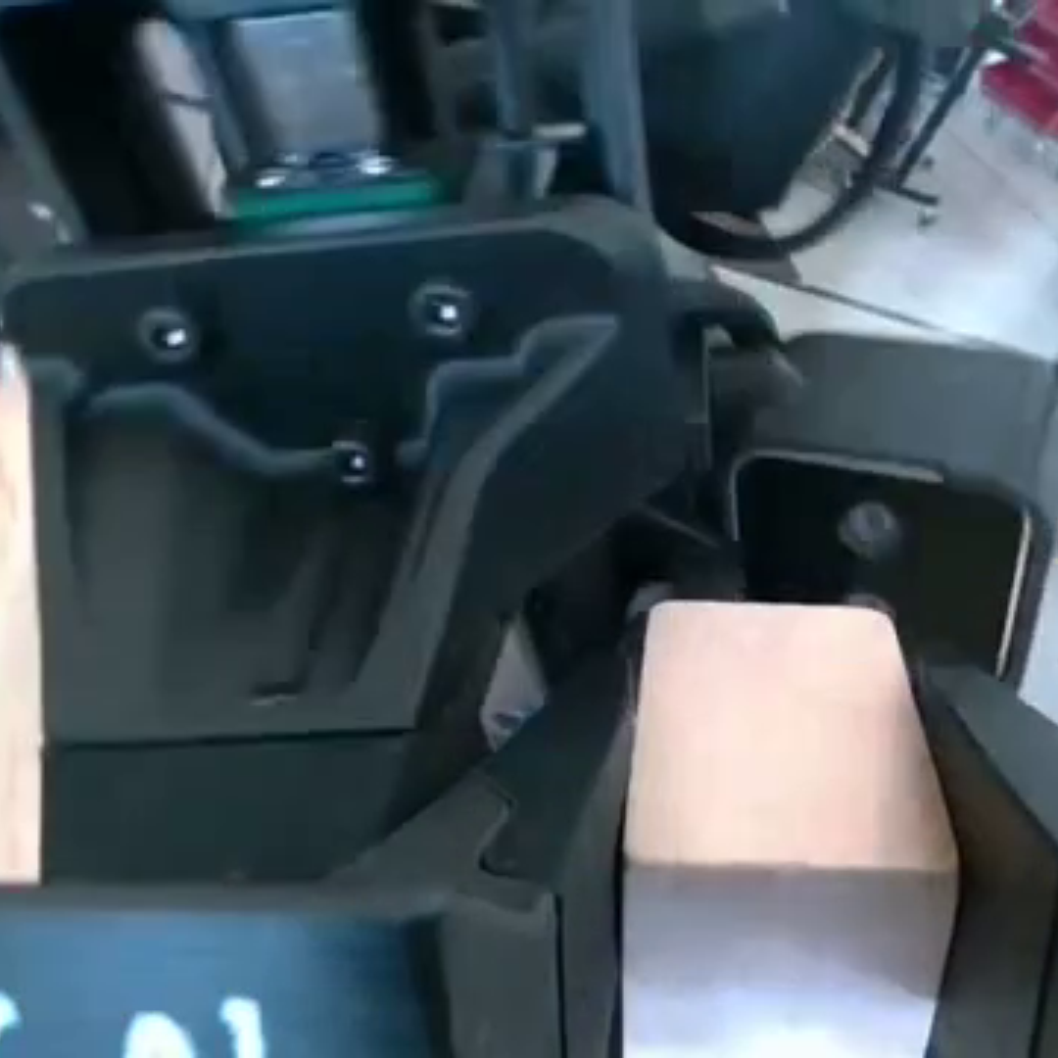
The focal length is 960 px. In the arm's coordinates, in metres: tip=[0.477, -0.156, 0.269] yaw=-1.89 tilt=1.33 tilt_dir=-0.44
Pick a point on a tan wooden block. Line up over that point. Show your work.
Tan wooden block: at (771, 745)
Spot straight below the gripper: (745, 697)
Offset right in the picture ≈ -0.003 m
Offset up in the picture ≈ -0.015 m
Picture right, in the arm's axes = (cos(yaw), sin(yaw)) = (cos(-1.89), sin(-1.89)) = (-0.314, -0.949)
Picture up, in the arm's axes = (-sin(yaw), cos(yaw)) = (0.949, -0.314)
Move = offset right × picture right + offset up × picture up = -0.003 × (-0.314, -0.949) + (-0.015) × (0.949, -0.314) = (-0.013, 0.008) m
Target = tip + move = (0.477, -0.156) + (-0.013, 0.008) = (0.464, -0.148) m
Distance to move = √((-0.013)² + 0.008²) = 0.015 m
Lined up before moving (within 0.02 m)? 0.015 < 0.02, so yes
